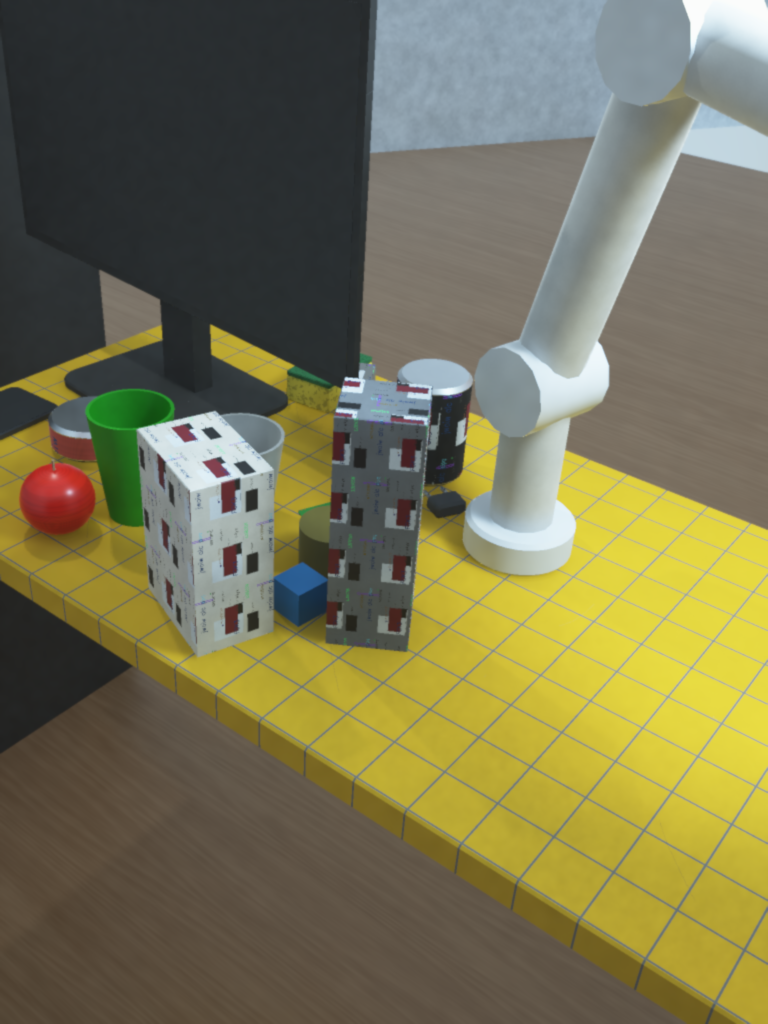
**Tell me how far into the scene the point at <176, 231> sits, measured from the camera.**
~110.8 cm.

**Find the depth of the box at <376, 511>.**
~81.0 cm.

**Camera-wise, the plug at <445, 503> or the cube at <300, 594>, which is closer?**
The cube.

**I'm wondering how far the box at <376, 511> is from the cube at <300, 594>.**
~11.8 cm.

**Please tell me the depth of the point at <459, 192> as seen from the camera.**
~446.2 cm.

**If you measured straight from the plug at <445, 503> to the point at <459, 192> with a ruler, what would you get?**
~366.8 cm.

**How far away does the point at <299, 269> sit from the point where this was shot?**
~100.1 cm.

**Determine whether the point at <376, 284> is located at a distance greater than 200 cm from the camera.**
Yes.

